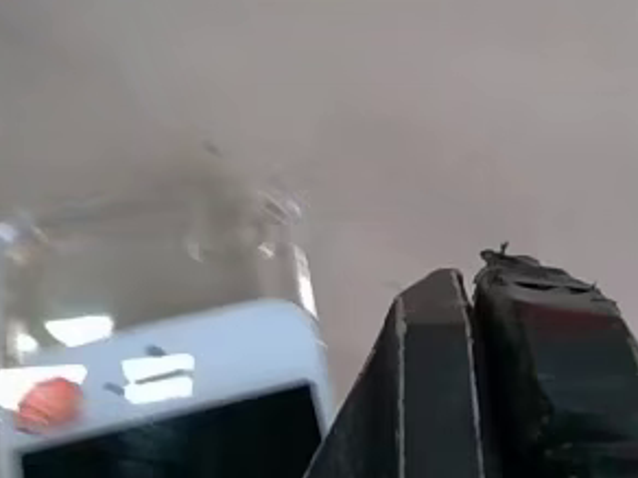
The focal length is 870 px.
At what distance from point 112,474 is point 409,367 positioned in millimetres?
91

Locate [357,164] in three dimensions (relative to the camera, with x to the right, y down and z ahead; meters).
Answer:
(0.008, -0.016, 0.180)

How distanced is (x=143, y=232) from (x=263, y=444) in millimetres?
51

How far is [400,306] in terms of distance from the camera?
8.2 cm

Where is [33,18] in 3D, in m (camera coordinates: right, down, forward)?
(-0.062, -0.048, 0.192)

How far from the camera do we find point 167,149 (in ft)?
0.596

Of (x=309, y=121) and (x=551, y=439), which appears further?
(x=309, y=121)

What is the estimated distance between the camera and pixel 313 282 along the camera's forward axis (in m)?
0.171

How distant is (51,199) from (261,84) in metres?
0.049

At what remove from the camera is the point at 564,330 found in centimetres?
7.2

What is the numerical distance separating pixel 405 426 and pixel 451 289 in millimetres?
23

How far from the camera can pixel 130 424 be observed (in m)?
0.149

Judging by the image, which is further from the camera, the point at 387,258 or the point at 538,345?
the point at 387,258

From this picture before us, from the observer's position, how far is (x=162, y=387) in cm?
15.1

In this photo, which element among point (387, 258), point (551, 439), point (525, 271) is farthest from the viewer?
point (387, 258)

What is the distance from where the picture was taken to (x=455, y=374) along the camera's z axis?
0.070 m

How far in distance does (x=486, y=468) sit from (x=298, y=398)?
0.306 ft

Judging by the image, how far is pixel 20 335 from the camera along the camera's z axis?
16.6cm

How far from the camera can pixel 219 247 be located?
0.174m

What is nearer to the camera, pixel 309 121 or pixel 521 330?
pixel 521 330

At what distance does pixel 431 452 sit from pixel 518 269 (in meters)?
0.030

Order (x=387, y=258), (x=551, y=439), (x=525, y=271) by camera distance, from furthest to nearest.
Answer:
(x=387, y=258), (x=525, y=271), (x=551, y=439)

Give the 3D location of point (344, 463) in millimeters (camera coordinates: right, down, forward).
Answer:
(2, 17, 65)
